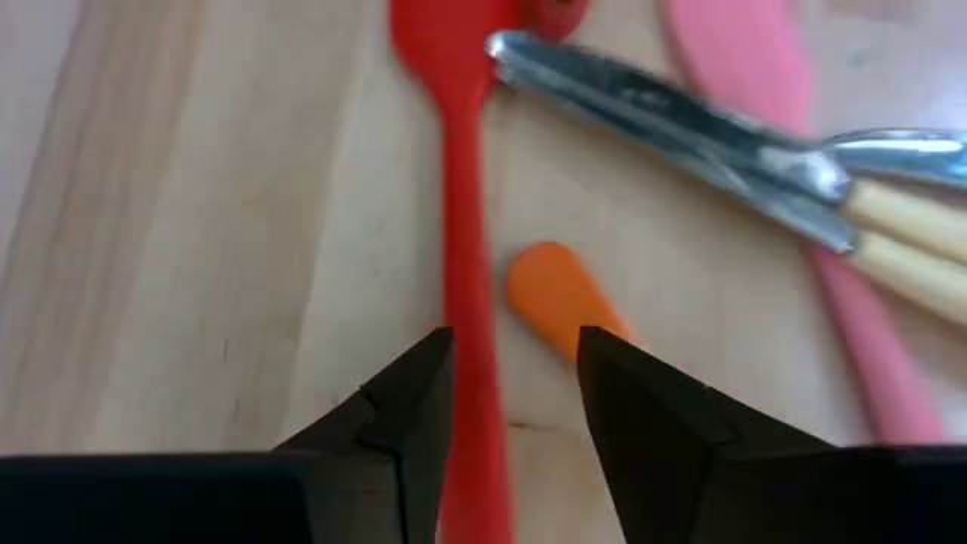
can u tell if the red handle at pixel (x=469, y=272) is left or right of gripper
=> Left
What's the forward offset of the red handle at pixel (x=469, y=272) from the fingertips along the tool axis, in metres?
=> Approx. 0.021m
